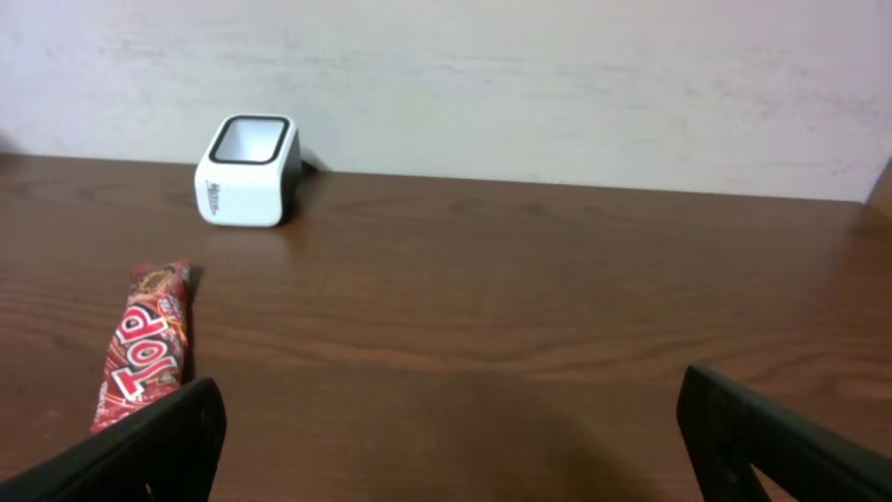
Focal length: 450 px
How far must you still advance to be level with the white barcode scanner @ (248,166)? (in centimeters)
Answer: 37.7 centimeters.
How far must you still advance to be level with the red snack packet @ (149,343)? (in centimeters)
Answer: 17.6 centimeters.
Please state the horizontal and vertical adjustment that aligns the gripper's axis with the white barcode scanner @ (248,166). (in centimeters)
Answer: Left 19.9 centimeters, then down 4.2 centimeters.
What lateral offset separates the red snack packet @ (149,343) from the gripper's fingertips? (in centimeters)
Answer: Left 19.8 centimeters.
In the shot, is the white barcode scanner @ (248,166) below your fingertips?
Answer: No.
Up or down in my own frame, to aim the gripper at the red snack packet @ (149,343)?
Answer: Down.
